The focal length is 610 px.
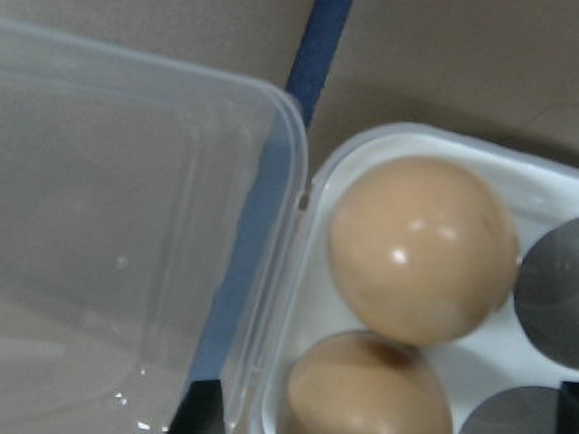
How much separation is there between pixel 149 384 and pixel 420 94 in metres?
0.12

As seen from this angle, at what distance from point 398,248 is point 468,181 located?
2.0cm

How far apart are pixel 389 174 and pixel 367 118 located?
0.165 ft

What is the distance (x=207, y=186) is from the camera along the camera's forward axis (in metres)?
0.18

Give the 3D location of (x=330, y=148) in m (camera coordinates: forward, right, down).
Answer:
(0.175, 0.012, -0.020)

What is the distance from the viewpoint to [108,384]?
0.20 meters

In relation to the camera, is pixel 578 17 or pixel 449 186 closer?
pixel 449 186

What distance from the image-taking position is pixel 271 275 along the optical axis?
0.598 ft

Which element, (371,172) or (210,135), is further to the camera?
(210,135)

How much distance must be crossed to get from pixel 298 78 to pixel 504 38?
0.190ft

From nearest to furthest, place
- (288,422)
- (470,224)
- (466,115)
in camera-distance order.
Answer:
(470,224) < (288,422) < (466,115)

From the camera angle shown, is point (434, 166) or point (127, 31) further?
point (127, 31)

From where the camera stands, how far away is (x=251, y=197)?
18.0 centimetres

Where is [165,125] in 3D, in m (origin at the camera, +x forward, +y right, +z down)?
(0.181, -0.036, -0.027)

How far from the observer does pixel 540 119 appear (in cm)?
16.5

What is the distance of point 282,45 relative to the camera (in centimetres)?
17.2

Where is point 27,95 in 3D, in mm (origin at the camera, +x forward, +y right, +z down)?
(186, -78, -36)

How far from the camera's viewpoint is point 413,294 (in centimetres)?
12.2

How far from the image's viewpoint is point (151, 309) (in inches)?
7.58

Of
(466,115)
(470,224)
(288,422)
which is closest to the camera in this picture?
(470,224)

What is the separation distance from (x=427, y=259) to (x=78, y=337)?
0.415 ft

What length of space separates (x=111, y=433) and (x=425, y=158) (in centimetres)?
14.2

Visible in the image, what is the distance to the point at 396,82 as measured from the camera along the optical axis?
0.556 ft
